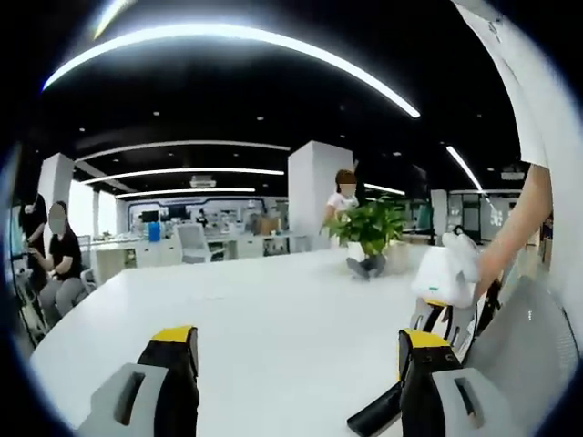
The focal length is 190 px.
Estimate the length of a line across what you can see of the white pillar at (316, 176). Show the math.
Real span ~ 172.0 cm
Endpoints: (299, 233), (326, 144)
Span in the image = sqrt((326 - 299)**2 + (233 - 144)**2) = 93 px
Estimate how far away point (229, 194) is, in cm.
454.5
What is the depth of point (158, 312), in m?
0.389
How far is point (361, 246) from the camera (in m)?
0.797
